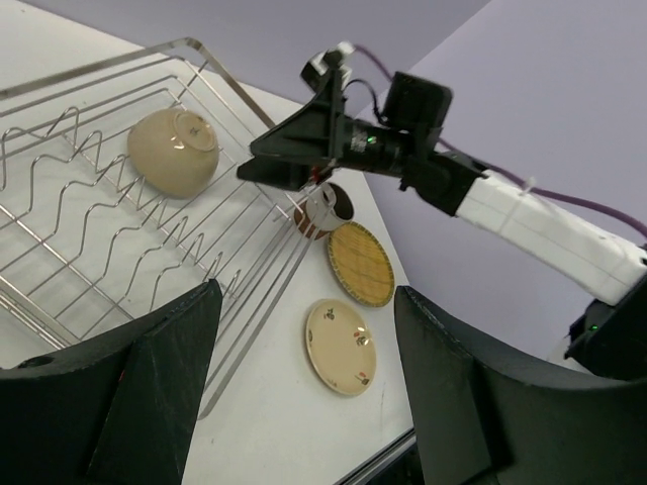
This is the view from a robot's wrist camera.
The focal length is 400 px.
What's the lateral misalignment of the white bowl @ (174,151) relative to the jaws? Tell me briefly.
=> The TCP must translate sideways to align with the white bowl @ (174,151), by 17.5 cm left.
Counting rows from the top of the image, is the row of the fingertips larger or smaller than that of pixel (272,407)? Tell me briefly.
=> The row number is smaller for the fingertips.
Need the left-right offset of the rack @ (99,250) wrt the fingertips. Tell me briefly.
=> Taken left-right from the claw, the rack @ (99,250) is located 24.2 cm left.
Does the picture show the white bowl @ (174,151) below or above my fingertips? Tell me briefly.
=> In the picture, the white bowl @ (174,151) is above the fingertips.
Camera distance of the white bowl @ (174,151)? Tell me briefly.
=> Relative to the camera, the white bowl @ (174,151) sits at a depth of 47.3 cm.
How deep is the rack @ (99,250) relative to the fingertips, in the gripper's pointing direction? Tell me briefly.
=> For the fingertips to be even with the rack @ (99,250), the arm must advance 18.7 cm.
